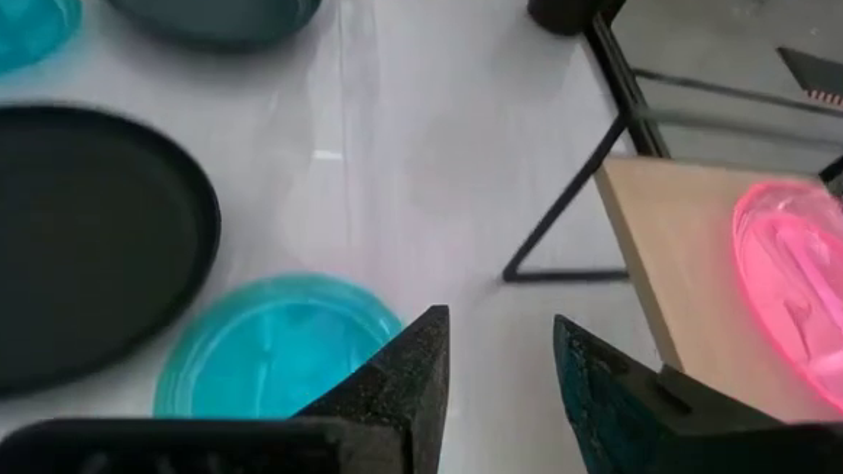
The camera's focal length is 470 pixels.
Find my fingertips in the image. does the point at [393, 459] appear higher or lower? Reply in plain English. The point at [393, 459] is lower in the image.
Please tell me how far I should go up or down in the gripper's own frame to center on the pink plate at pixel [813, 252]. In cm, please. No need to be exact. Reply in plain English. The up/down move of the end effector in its own frame that lines it up with the pink plate at pixel [813, 252] is 5 centimeters down.
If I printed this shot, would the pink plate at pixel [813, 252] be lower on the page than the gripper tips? No.
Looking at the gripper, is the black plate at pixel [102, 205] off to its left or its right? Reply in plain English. Confirmed: left.
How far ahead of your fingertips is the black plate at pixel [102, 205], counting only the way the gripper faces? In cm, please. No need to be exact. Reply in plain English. Looks like 20 centimeters.
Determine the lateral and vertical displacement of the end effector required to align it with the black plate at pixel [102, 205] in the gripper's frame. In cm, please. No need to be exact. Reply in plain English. Go 24 centimeters to the left and 3 centimeters down.
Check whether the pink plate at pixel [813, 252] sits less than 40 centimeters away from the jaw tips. yes
